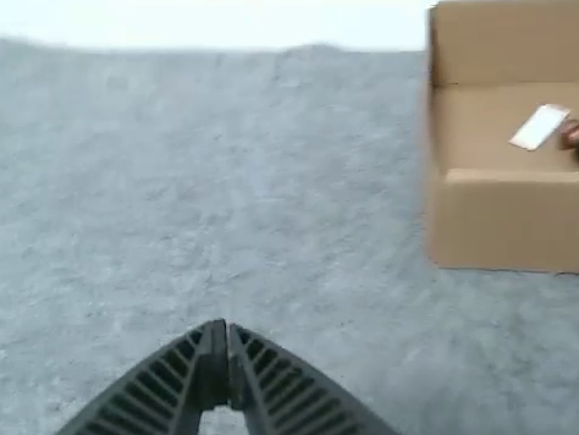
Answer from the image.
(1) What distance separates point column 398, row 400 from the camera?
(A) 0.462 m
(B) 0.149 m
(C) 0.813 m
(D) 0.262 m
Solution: (D) 0.262 m
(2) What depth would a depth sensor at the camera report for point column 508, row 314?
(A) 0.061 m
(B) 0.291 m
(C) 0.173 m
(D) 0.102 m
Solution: (B) 0.291 m
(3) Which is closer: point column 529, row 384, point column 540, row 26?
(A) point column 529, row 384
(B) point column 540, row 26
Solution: (A) point column 529, row 384
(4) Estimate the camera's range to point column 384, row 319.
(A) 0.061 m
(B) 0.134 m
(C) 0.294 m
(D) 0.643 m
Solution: (C) 0.294 m
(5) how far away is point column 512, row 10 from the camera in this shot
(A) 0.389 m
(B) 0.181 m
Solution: (A) 0.389 m
